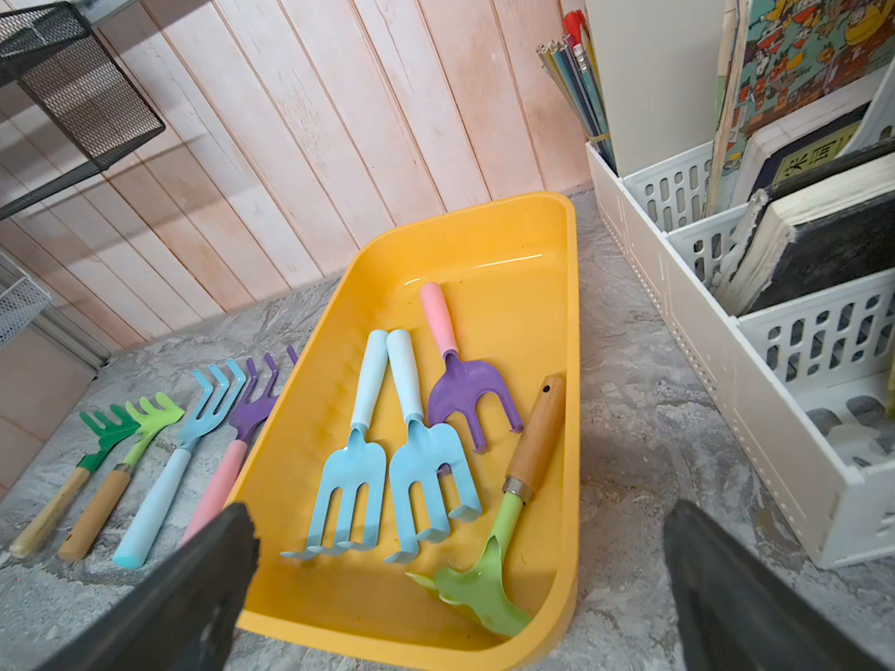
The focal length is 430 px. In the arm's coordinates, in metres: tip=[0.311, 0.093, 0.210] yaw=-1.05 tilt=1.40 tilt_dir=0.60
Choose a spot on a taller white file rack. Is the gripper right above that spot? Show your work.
Taller white file rack: pixel (735, 370)
Spot straight below the gripper: below the picture
Error right in the picture ~ 0.103 m
Error up in the picture ~ 0.116 m
Picture right, in the arm's axes = (cos(yaw), sin(yaw)) = (cos(-1.05), sin(-1.05)) = (0.498, -0.867)
Picture up, in the arm's axes = (-sin(yaw), cos(yaw)) = (0.867, 0.498)
Move = error right * picture right + error up * picture up = 0.103 * (0.498, -0.867) + 0.116 * (0.867, 0.498) = (0.152, -0.032) m
Goal = tip + move = (0.311, 0.093) + (0.152, -0.032) = (0.463, 0.061) m
Distance to move = sqrt(0.152**2 + (-0.032)**2) = 0.155 m
Lined up (within 0.02 m)? 0.155 >= 0.02, so no
